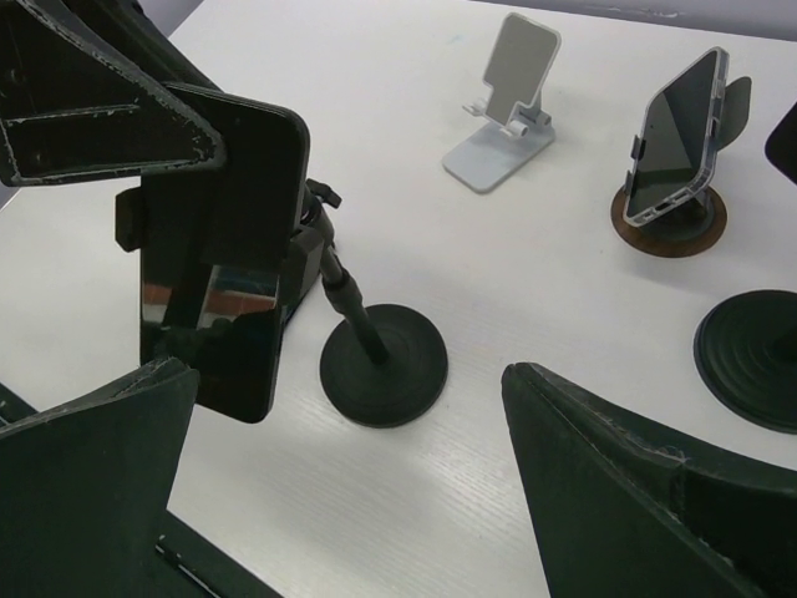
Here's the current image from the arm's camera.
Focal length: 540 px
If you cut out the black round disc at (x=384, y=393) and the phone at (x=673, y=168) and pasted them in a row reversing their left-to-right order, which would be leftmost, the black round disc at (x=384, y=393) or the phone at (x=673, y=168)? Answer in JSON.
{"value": "the phone"}

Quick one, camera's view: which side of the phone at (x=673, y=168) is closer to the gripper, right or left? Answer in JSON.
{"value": "left"}

